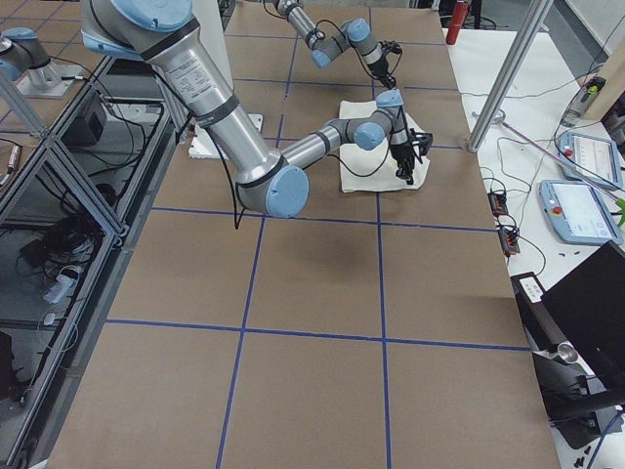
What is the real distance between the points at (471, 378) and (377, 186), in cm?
68.2
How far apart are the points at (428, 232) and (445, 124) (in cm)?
59.4
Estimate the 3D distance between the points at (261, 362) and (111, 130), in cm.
235.9
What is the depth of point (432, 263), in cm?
115.3
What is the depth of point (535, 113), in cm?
176.6
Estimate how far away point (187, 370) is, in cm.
96.1
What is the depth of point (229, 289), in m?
1.097
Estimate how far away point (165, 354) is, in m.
0.987
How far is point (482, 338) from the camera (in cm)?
101.2
